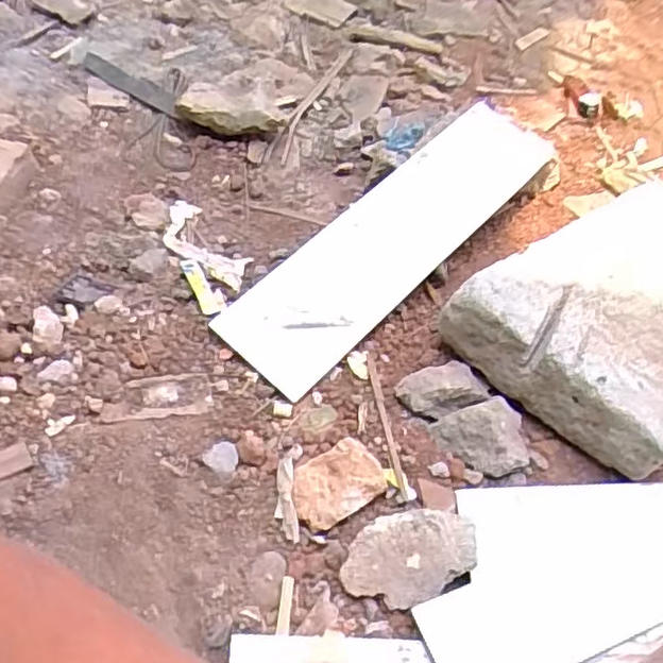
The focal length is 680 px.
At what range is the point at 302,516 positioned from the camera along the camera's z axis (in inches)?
18.93

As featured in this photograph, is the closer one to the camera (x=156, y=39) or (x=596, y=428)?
(x=596, y=428)

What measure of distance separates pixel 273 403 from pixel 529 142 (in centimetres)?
39.2

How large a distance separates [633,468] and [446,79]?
540 mm

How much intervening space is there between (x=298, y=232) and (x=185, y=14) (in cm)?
38.2

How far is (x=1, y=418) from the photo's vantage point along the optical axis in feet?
1.62

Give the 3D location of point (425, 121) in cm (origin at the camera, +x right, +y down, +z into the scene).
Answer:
(10.4, -23.3, 74.8)

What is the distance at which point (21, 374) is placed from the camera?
51.8 centimetres

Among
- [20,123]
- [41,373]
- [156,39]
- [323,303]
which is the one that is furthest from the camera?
[156,39]

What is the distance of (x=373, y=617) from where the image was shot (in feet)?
1.49

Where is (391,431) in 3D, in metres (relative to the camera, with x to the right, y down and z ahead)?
(0.047, 0.078, 0.527)

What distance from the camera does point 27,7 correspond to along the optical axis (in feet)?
2.66

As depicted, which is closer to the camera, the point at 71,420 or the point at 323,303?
the point at 71,420

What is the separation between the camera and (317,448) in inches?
20.40

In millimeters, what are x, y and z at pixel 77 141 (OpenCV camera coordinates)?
(-264, -197, 701)

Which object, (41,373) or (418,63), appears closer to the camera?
(41,373)

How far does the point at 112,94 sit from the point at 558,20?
59.2 centimetres

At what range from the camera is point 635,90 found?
84.0 centimetres

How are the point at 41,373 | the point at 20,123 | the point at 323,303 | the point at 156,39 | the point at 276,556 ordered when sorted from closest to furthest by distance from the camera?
the point at 276,556, the point at 41,373, the point at 323,303, the point at 20,123, the point at 156,39

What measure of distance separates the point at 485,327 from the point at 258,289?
192mm

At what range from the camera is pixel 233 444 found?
1.687 feet

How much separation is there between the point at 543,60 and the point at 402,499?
640 mm

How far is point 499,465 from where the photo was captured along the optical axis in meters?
0.51
